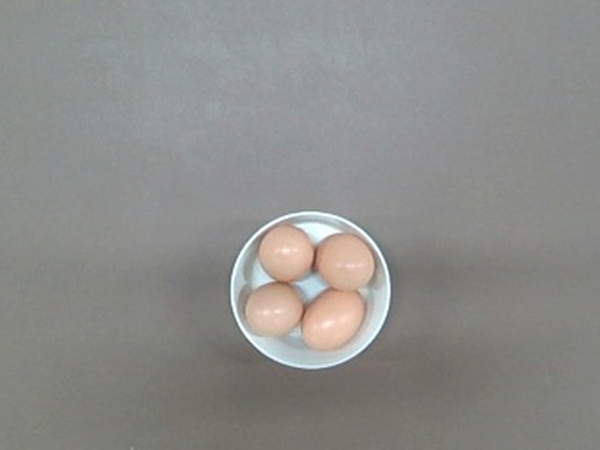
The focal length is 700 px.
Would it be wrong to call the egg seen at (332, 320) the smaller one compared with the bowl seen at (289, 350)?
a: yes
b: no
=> b
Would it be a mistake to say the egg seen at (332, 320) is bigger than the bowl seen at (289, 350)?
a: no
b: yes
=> b
